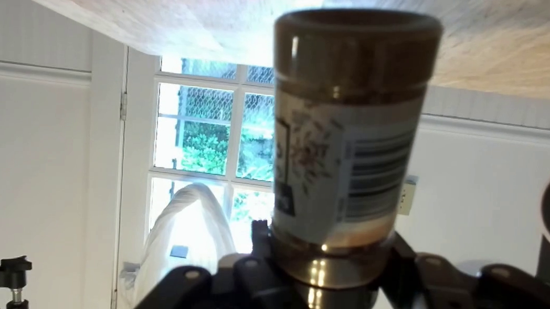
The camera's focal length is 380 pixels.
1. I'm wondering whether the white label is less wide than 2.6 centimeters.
no
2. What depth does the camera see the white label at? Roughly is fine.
Depth: 10 centimeters.
